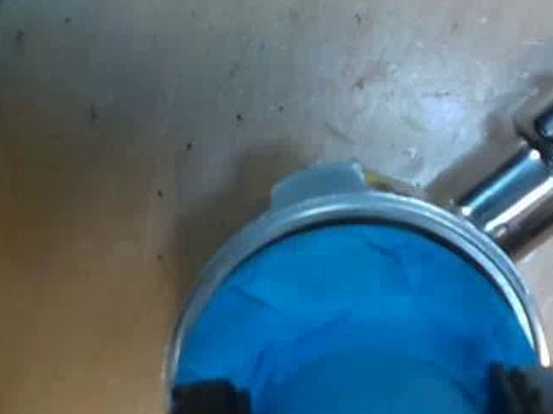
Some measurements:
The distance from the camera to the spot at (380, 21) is 0.19 metres.
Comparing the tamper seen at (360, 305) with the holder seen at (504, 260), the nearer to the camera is the tamper.
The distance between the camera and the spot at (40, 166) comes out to 0.19 metres.
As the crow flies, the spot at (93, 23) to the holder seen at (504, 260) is 0.09 metres.
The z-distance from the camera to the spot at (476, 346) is 0.13 metres.
